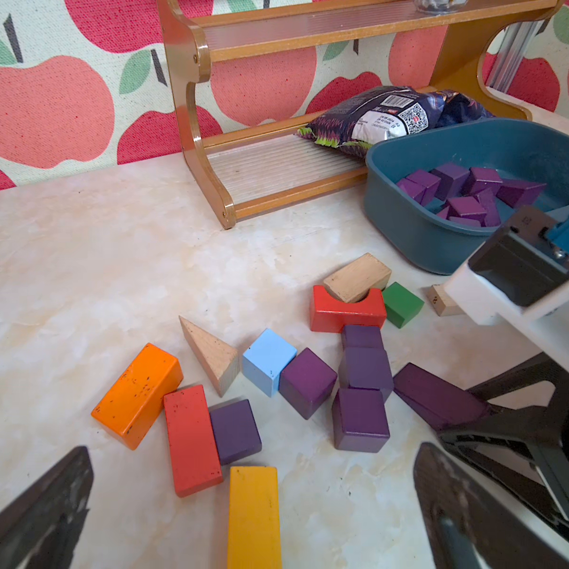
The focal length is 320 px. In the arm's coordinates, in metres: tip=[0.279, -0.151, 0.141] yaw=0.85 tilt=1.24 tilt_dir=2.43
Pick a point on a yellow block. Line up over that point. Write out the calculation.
Yellow block: pixel (252, 517)
Going straight down, the gripper lands at: (253, 528)
Offset right in the image ≈ 0.000 m
Offset up in the image ≈ 0.004 m
Image right, in the arm's axes = (cos(yaw), sin(yaw)) = (cos(0.85), sin(0.85)) = (0.660, 0.751)
Image up, in the arm's axes = (-sin(yaw), cos(yaw)) = (-0.751, 0.660)
Move = offset right × image right + offset up × image up = 0.000 × (0.660, 0.751) + 0.004 × (-0.751, 0.660) = (-0.003, 0.003) m
New position = tip + move = (0.279, -0.151) + (-0.003, 0.003) = (0.276, -0.148) m
Distance to move = √((-0.003)² + 0.003²) = 0.004 m
Lined up to begin with (within 0.02 m)? 0.004 < 0.02, so yes
